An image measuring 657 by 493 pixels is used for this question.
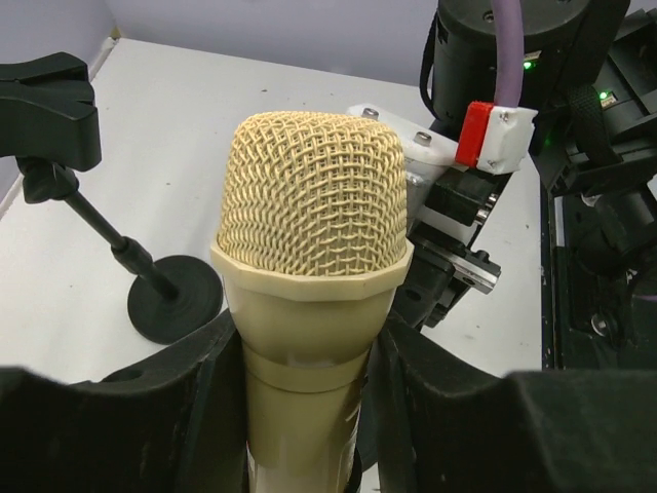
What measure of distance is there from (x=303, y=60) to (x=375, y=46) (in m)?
0.13

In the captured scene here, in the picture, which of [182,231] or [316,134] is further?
[182,231]

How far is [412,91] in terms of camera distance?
2.090 ft

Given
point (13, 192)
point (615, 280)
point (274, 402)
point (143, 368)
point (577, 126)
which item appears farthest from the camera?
point (13, 192)

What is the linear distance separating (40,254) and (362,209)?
56.1 centimetres

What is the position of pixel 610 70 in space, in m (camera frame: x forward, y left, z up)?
(0.212, -0.149, 0.097)

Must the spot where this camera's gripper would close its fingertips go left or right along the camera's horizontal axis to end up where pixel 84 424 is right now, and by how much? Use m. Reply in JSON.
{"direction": "left", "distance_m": 0.023}

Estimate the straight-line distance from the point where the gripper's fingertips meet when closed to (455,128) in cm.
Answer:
11.2

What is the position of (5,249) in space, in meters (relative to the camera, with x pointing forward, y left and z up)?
(0.507, 0.415, 0.003)

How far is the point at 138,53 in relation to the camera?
66.2 cm

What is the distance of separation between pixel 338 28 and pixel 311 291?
652 mm

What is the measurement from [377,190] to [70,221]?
1.849 feet

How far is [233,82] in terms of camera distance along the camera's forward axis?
638 millimetres

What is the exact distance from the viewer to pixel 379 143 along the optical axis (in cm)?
8.9

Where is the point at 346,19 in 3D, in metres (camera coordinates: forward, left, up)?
(0.614, -0.023, 0.357)

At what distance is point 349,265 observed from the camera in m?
0.09

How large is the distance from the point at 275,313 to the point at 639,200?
44.7 centimetres

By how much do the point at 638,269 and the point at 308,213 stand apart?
0.51 m

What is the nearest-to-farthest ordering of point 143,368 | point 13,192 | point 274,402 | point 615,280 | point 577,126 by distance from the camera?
point 143,368
point 274,402
point 577,126
point 615,280
point 13,192

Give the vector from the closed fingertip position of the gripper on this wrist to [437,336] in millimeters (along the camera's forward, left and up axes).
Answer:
(322, -131, -81)

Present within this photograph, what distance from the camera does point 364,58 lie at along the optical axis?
665 mm

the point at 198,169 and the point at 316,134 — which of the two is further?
the point at 198,169

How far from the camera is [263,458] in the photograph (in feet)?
0.40

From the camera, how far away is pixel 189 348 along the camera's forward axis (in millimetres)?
92

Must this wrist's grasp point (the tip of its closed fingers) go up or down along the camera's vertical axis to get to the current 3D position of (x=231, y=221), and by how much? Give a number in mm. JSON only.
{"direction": "up", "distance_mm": 26}

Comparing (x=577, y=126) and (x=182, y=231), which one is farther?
(x=182, y=231)

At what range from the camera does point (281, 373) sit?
102 mm
